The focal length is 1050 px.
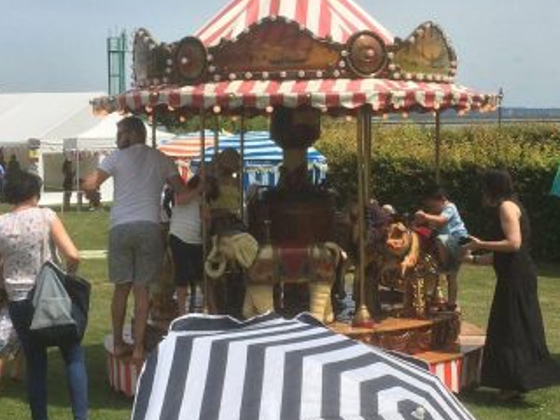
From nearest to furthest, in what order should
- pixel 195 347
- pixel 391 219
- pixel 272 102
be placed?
pixel 195 347 → pixel 272 102 → pixel 391 219

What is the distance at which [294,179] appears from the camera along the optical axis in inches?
353

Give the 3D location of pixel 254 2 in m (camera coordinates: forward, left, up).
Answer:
(9.07, 0.22, 1.77)

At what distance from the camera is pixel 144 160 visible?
8251 millimetres

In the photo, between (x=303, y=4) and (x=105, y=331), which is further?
(x=105, y=331)

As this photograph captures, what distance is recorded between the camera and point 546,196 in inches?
697

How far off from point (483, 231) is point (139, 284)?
1118 centimetres

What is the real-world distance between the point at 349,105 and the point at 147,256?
1953mm

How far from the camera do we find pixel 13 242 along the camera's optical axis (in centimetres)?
684

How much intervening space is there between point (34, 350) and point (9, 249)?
72 cm

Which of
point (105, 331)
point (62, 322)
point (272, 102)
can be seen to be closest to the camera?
point (62, 322)

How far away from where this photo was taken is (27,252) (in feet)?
22.4

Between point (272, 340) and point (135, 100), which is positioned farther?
point (135, 100)

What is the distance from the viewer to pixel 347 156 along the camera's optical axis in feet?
73.5

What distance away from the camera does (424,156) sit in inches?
777

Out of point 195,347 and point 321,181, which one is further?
point 321,181

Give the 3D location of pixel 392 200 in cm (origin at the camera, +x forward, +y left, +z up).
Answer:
(2011, -216, 18)

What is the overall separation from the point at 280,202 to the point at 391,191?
455 inches

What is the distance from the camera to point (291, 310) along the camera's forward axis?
8499 mm

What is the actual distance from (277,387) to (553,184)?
13.8 metres

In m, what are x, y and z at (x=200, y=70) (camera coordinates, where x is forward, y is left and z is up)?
(8.16, 0.61, 1.07)

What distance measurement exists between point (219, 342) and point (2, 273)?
11.2ft

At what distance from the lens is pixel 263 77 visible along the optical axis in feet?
26.3
